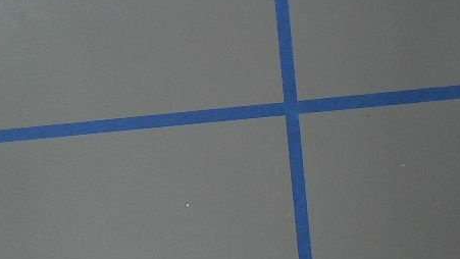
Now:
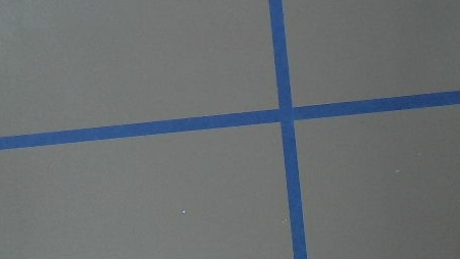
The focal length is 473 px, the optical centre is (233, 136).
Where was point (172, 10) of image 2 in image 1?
[177, 3]
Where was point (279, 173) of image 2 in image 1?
[284, 167]
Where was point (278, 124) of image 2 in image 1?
[284, 118]
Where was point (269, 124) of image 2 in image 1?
[275, 118]
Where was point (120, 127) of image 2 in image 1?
[124, 120]
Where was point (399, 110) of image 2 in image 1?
[404, 104]
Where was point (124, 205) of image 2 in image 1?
[128, 198]
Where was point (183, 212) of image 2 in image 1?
[186, 206]
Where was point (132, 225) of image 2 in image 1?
[135, 219]
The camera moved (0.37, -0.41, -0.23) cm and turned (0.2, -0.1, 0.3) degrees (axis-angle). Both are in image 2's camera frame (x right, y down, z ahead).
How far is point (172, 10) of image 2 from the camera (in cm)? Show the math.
In image 1: (177, 3)
Lens distortion: small
Corrected for the turn = (177, 3) rotated by (-0.2, 0.1, -0.3) degrees = (177, 5)
Disparity in x = 177 - 172 = 5 px, too small to triangulate
Estimated depth ≈ 37.2 cm
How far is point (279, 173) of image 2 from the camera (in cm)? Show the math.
In image 1: (284, 167)
Lens distortion: small
Corrected for the turn = (284, 167) rotated by (-0.2, 0.1, -0.3) degrees = (285, 168)
Disparity in x = 285 - 279 = 6 px, too small to triangulate
Estimated depth ≈ 36.6 cm
